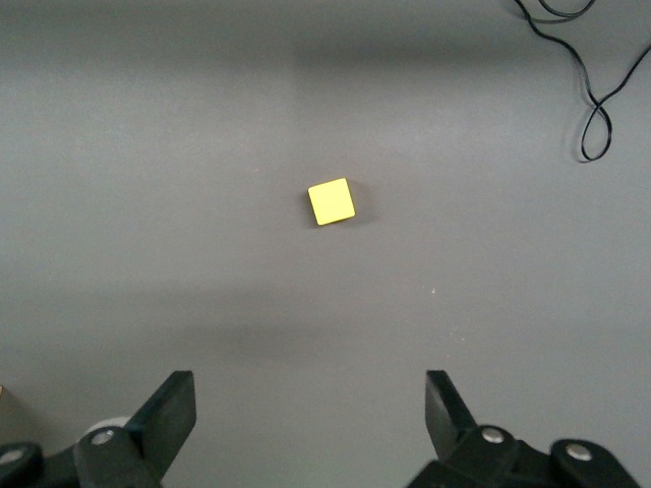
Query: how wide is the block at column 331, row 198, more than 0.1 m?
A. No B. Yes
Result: A. No
